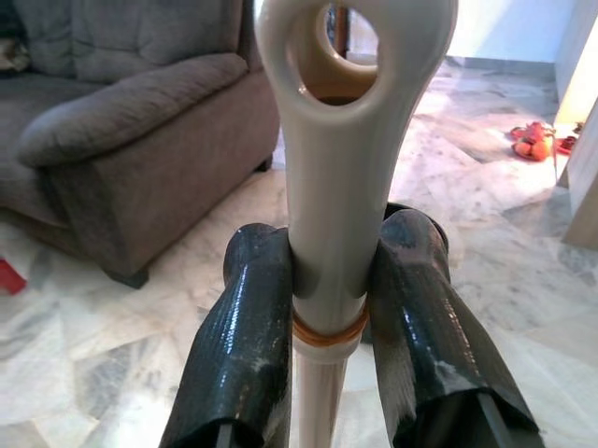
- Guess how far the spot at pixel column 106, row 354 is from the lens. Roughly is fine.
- 97 centimetres
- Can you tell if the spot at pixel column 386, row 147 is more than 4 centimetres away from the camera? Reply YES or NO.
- YES
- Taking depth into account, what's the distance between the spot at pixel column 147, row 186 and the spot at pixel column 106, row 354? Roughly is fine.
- 44 centimetres
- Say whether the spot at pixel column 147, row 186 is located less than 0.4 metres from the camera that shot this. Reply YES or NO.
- NO
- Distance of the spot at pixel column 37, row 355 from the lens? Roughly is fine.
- 98 centimetres
